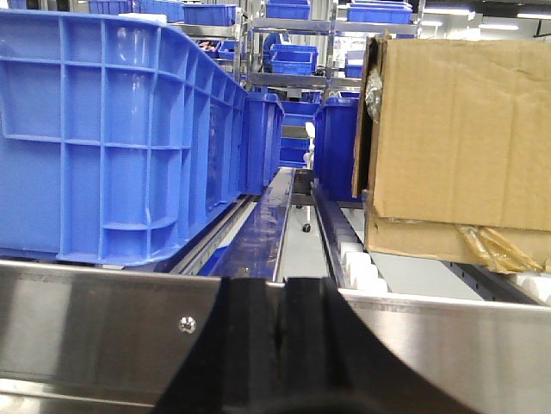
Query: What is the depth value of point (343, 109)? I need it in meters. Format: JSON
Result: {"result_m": 0.696}
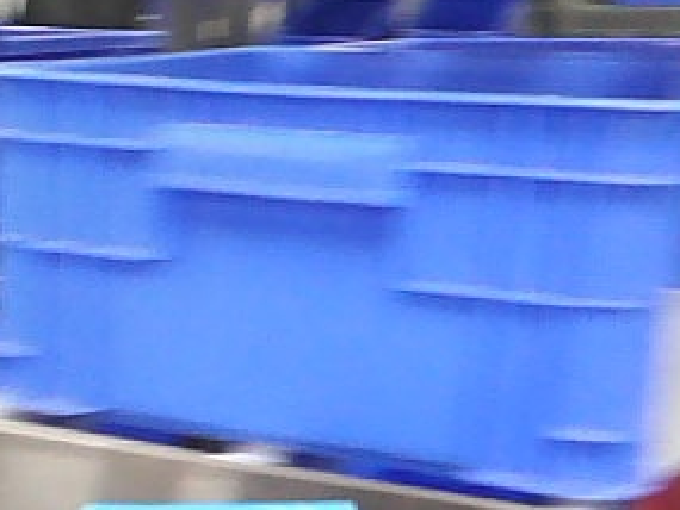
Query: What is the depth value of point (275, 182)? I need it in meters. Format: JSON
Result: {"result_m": 0.505}
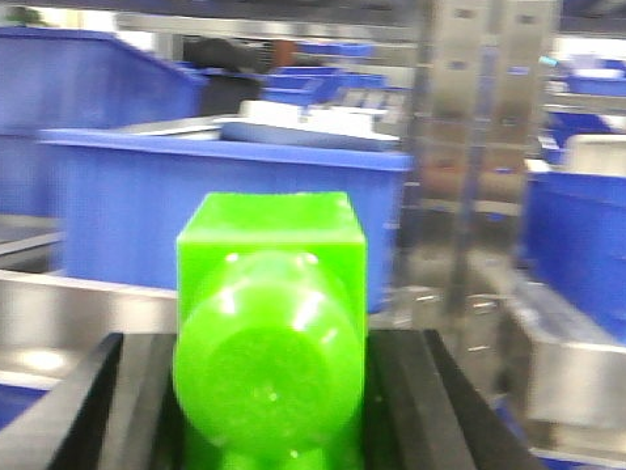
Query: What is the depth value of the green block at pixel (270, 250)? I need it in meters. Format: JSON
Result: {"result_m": 0.103}
